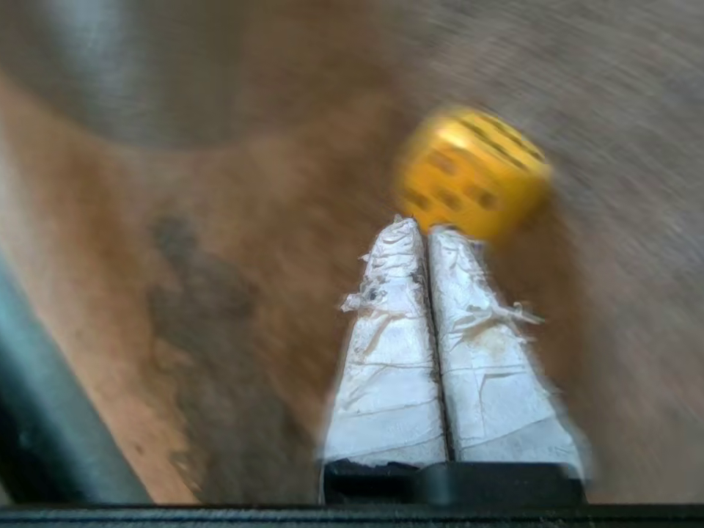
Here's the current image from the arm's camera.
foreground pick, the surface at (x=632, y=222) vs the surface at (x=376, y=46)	surface at (x=632, y=222)
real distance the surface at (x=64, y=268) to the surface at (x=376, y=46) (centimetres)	55.2
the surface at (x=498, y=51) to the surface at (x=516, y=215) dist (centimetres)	8.5
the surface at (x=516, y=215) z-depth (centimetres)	19.6
